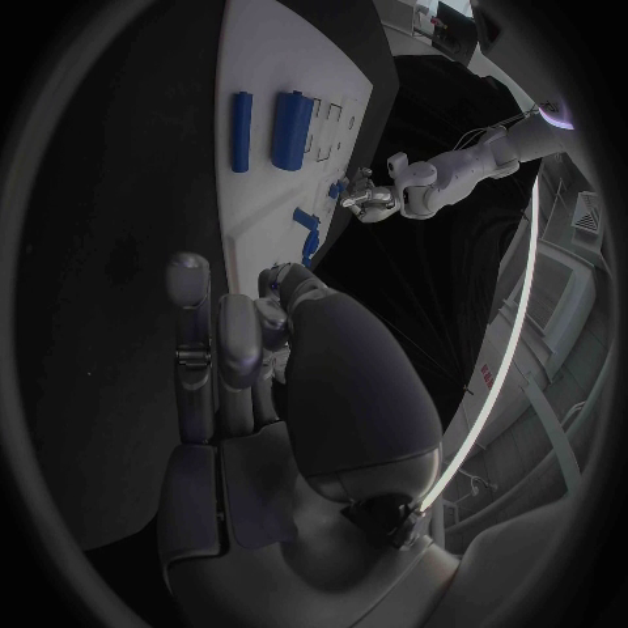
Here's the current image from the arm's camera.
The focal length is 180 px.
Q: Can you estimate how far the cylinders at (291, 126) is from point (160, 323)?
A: That's roughly 172 millimeters.
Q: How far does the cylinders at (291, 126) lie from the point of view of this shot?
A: It's about 116 millimeters away.
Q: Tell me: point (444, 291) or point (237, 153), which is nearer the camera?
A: It's point (237, 153).
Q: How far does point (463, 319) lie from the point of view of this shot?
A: Around 836 millimeters.
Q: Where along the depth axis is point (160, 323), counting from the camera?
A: Roughly 117 millimeters from the viewpoint.
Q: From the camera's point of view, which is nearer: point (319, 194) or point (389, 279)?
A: Point (319, 194).
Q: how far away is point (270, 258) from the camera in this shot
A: Looks like 233 millimeters.
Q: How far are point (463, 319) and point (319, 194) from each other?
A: Around 1084 millimeters.
